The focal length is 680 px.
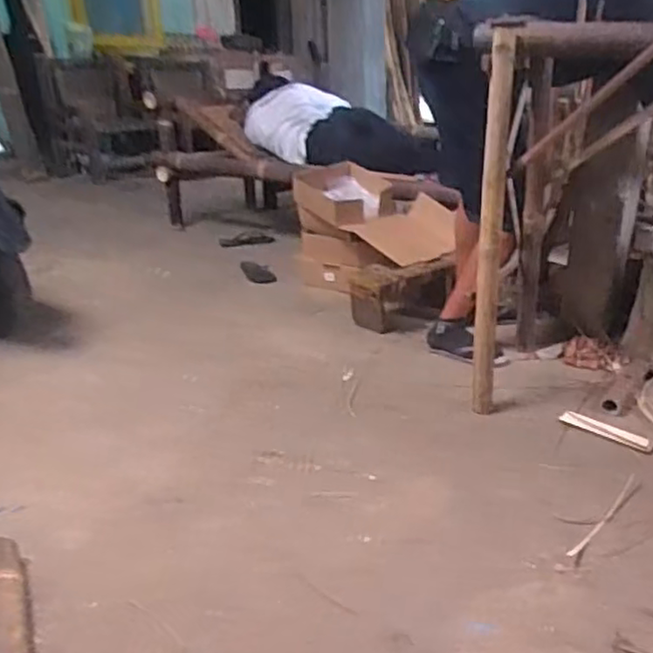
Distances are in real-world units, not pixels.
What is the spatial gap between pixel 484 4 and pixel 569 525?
4.383 ft

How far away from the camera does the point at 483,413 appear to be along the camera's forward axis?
172.3cm

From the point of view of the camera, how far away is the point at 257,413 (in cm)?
180.4

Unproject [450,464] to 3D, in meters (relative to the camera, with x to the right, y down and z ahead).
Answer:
(0.280, 0.316, 1.498)

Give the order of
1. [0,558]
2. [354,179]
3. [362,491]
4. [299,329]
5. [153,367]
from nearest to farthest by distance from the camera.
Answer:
[0,558] < [362,491] < [153,367] < [299,329] < [354,179]

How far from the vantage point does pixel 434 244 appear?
101.67 inches

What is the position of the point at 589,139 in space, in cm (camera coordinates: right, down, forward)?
(73.5, -51.8, 186.9)

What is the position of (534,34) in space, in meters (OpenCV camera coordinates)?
(0.460, -0.634, 1.509)

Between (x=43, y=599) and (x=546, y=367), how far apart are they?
1420 mm

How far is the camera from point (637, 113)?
5.675 ft

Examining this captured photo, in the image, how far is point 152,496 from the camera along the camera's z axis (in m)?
1.44

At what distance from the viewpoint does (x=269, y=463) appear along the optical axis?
61.44 inches

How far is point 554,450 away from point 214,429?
0.84 metres

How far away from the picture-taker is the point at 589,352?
2.00 meters

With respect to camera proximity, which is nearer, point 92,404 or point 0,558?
point 0,558

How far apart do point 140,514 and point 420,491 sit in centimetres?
56.2

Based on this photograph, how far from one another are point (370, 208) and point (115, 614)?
1795mm

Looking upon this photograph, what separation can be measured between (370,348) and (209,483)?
0.86 m

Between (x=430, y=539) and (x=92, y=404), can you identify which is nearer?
(x=430, y=539)

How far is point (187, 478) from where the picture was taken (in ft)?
4.93

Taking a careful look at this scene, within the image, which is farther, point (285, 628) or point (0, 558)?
point (0, 558)

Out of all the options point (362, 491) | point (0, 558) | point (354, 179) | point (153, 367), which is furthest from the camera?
point (354, 179)

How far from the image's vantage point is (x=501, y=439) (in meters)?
1.59
